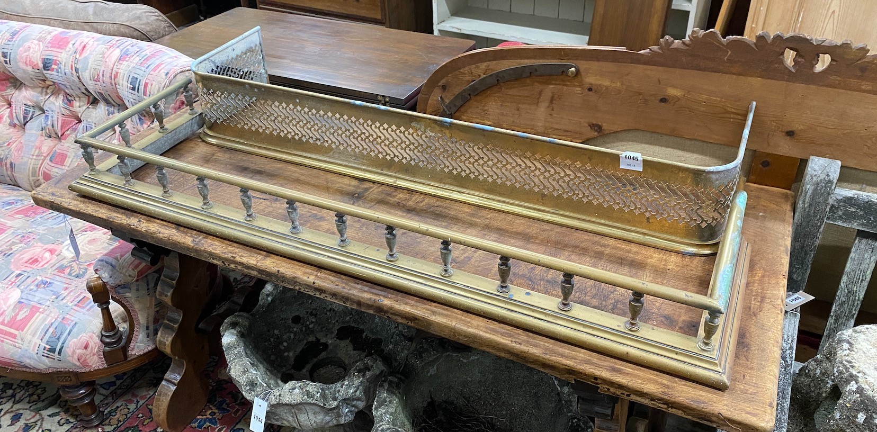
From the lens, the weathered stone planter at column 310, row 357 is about 2.4 m away.
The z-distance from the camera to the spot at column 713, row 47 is 1.7 m.
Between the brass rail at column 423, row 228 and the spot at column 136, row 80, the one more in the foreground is the brass rail at column 423, row 228.
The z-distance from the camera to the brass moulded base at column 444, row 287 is 1.6 m.
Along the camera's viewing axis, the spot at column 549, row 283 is 1.6 m out.
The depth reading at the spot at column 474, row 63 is 2.0 m.
